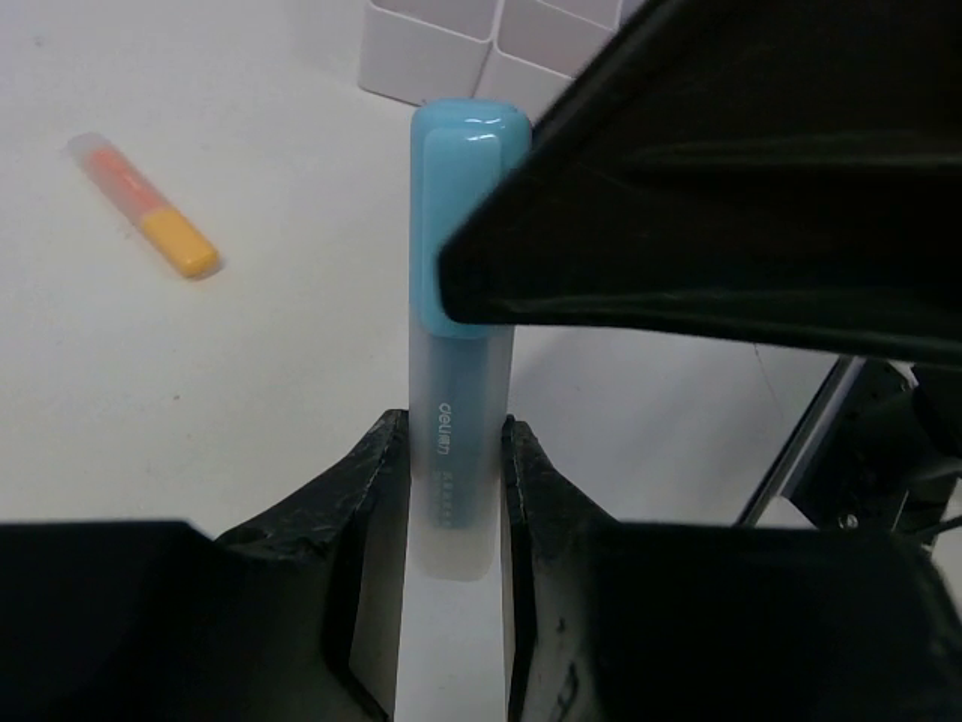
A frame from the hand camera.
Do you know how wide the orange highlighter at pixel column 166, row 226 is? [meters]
0.023 meters
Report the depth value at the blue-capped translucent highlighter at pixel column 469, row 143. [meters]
0.108 meters
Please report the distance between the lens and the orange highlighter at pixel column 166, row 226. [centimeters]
34.0 centimeters
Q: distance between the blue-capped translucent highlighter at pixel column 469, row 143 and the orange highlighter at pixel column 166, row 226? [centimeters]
29.6 centimeters
